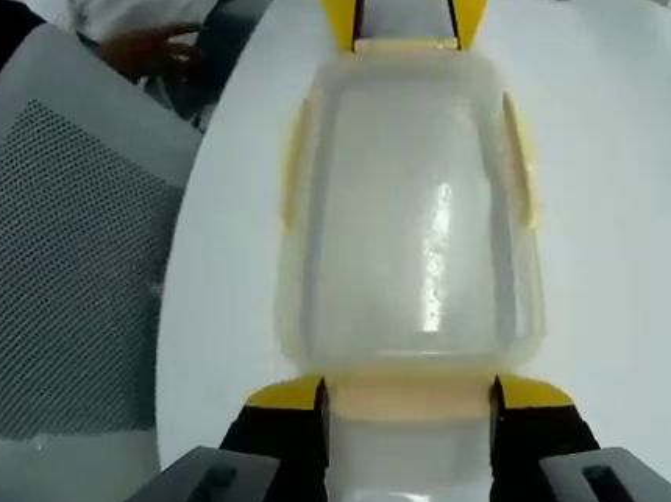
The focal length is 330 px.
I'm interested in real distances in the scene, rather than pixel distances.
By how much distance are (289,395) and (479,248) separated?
0.330 feet

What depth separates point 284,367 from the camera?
0.549 feet

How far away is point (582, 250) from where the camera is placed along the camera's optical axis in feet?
0.476

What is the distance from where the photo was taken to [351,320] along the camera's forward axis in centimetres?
14.0

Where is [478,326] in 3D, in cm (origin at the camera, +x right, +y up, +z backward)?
(5.8, -3.3, -12.7)

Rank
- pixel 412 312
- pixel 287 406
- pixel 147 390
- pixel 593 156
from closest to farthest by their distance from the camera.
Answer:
1. pixel 287 406
2. pixel 412 312
3. pixel 593 156
4. pixel 147 390

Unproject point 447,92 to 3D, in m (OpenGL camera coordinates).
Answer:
(0.069, 0.102, -0.186)

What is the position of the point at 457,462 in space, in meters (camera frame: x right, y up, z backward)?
(0.054, -0.109, -0.134)

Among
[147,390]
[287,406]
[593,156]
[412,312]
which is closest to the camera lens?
[287,406]

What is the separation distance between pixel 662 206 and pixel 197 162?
0.326 meters

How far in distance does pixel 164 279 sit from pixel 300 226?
12.3 centimetres

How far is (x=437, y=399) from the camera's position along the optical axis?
0.116 m

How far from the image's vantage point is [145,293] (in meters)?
0.204

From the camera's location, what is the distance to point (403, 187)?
0.156m

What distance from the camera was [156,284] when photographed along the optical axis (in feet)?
0.692

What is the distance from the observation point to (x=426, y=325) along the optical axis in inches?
5.20

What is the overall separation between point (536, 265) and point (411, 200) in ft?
0.237

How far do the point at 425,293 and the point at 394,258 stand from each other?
21mm

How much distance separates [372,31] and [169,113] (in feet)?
0.564

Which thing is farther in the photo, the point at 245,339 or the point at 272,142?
the point at 272,142

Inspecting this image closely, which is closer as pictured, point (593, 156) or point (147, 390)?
point (593, 156)

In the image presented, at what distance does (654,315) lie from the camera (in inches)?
4.79

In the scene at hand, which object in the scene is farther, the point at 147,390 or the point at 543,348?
the point at 147,390
